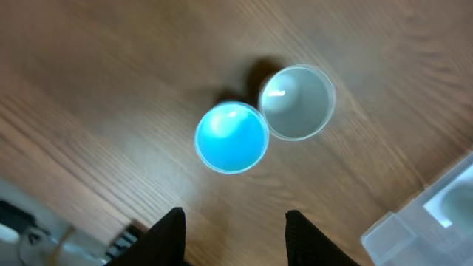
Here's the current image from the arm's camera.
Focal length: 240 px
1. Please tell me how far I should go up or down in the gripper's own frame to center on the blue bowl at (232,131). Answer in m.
0.043 down
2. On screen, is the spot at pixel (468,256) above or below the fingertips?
below
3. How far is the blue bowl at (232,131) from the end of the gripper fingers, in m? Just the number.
0.175
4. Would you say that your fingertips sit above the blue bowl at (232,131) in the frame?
no
